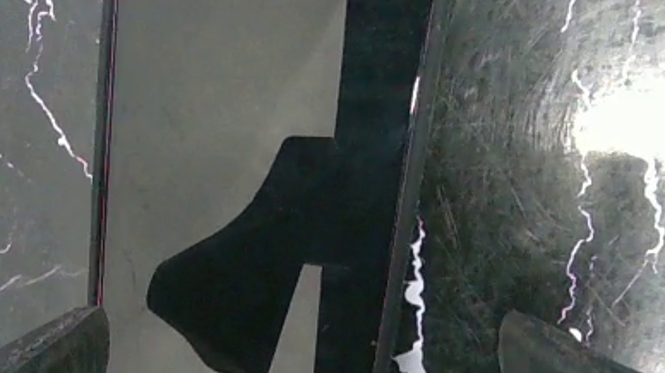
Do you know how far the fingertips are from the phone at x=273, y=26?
6.5 centimeters
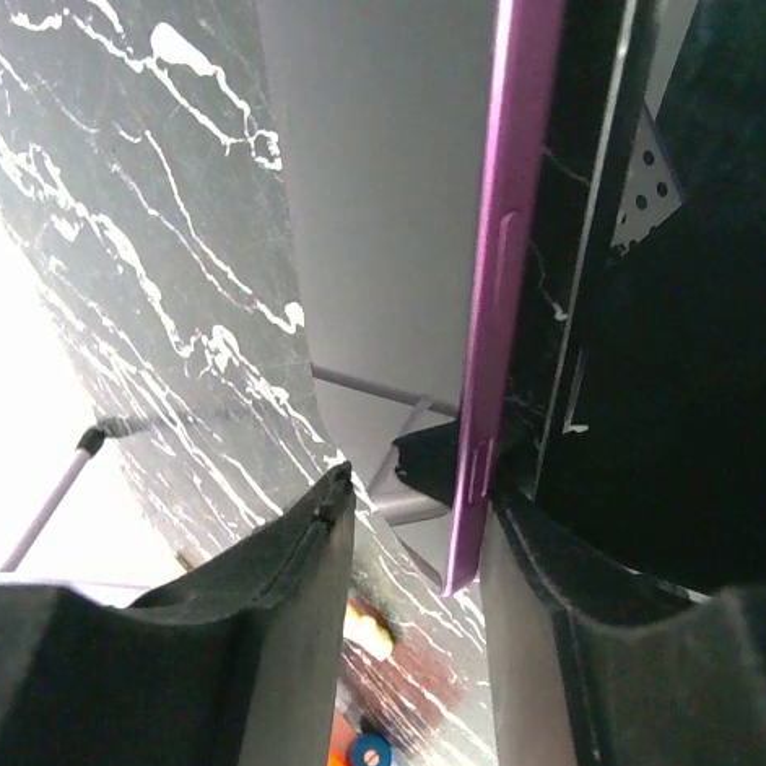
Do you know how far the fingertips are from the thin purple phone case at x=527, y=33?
9.9 centimeters
